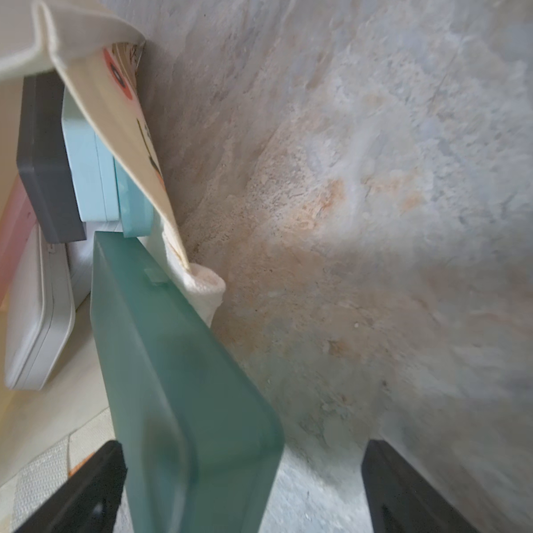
Q: Along the line the hand is pointing, how far ahead of the fingertips does the white case near 41,309 lie?
A: 13.4 cm ahead.
Q: Does the white case near 41,309 appear on the left or right relative to the tool tip?
A: Looks like left.
